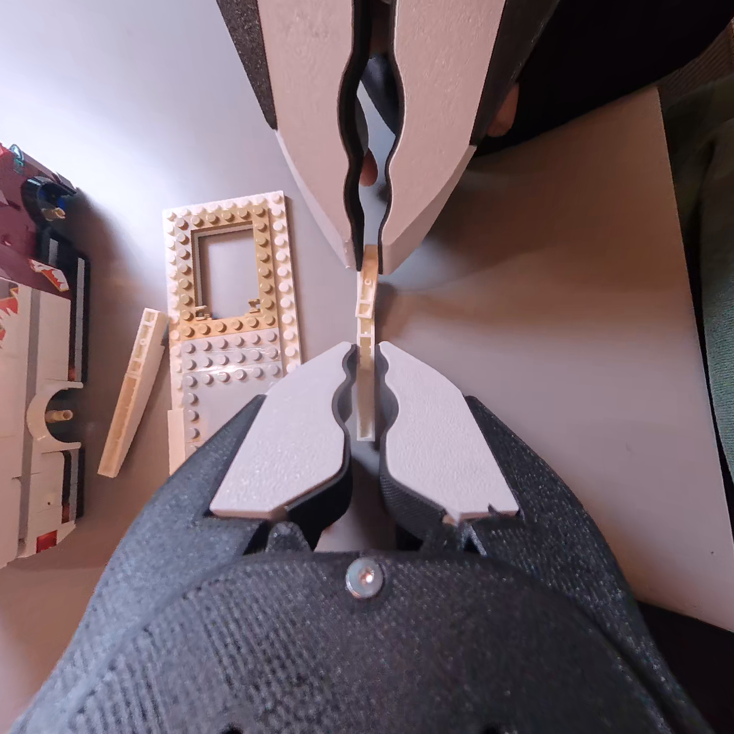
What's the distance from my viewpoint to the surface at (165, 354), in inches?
6.2 inches
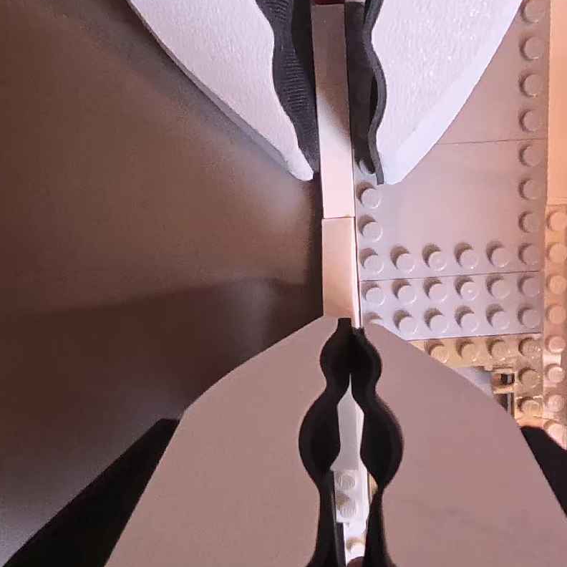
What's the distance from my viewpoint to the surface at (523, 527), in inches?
2.7 inches
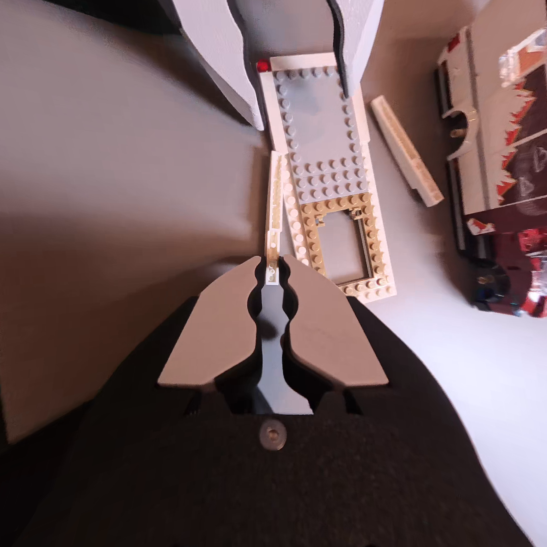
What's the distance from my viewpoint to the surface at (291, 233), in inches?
5.8 inches
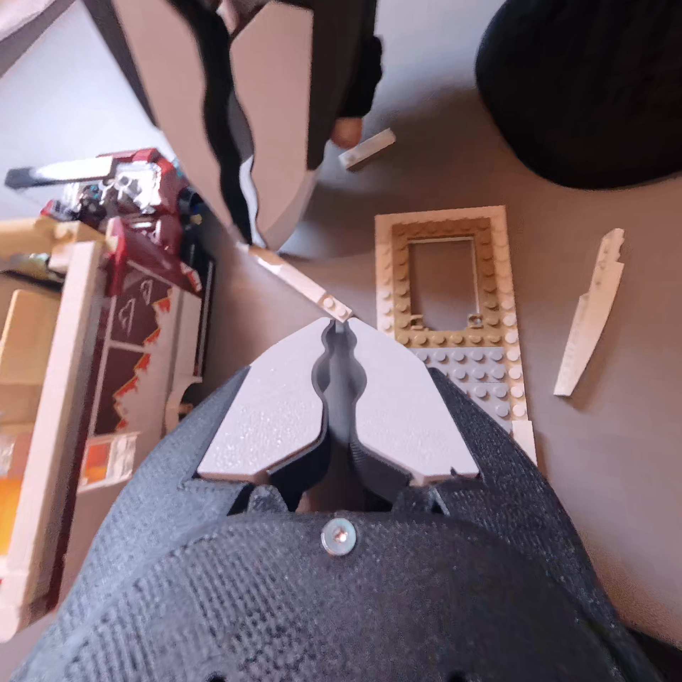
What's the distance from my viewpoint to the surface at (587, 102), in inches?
5.2 inches
